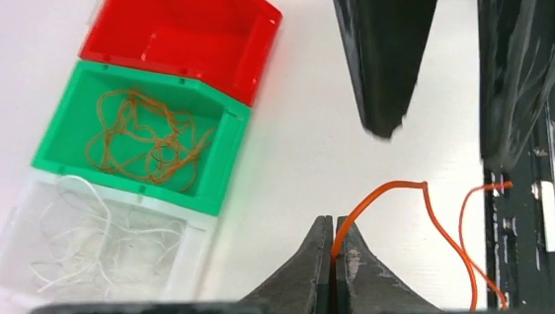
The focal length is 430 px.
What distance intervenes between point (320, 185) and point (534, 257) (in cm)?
22.4

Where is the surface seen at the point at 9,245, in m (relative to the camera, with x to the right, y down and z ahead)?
(-0.248, 0.083, 0.435)

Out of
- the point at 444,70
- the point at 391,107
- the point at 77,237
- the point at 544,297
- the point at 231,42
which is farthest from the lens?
the point at 231,42

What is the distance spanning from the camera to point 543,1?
7.6 centimetres

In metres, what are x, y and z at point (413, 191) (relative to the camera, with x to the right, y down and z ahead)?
(0.140, 0.035, 0.425)

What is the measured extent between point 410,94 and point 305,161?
0.356 metres

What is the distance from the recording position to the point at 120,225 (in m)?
0.480

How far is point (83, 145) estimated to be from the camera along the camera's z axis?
0.489 metres

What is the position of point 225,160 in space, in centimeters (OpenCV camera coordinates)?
(-5.1, 0.4, 45.0)

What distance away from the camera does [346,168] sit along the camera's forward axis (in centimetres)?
45.1

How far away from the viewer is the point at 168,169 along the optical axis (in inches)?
19.60

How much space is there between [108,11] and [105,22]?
1.2 centimetres

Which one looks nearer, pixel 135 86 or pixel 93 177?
pixel 93 177

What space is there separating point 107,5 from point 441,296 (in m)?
0.461

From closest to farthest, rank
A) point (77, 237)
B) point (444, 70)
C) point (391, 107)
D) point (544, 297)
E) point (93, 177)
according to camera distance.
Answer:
1. point (391, 107)
2. point (544, 297)
3. point (93, 177)
4. point (444, 70)
5. point (77, 237)

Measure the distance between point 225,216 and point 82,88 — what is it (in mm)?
198

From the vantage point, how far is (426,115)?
446mm

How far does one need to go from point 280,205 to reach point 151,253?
146mm

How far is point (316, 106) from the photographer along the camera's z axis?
0.481m

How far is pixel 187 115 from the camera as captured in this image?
1.669 feet

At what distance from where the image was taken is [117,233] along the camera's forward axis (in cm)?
48.5

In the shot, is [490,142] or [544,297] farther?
[544,297]

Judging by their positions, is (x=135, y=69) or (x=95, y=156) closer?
(x=135, y=69)
